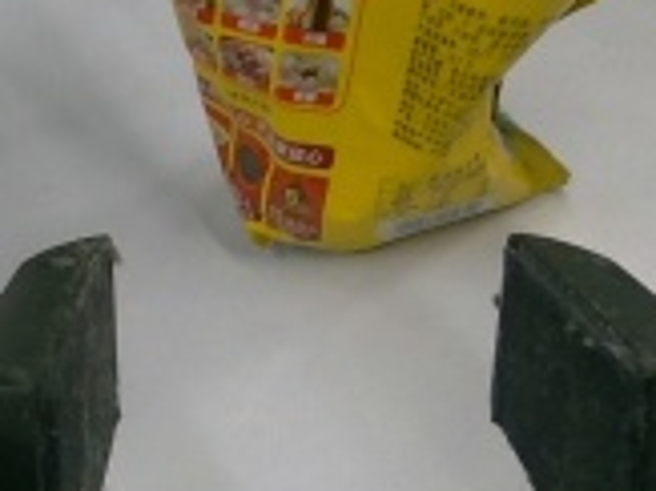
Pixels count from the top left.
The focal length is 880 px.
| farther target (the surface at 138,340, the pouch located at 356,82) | The surface at 138,340. |
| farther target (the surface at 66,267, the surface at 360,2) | The surface at 360,2. |
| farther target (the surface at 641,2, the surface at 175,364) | The surface at 641,2. |
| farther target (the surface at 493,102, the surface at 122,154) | The surface at 122,154. |
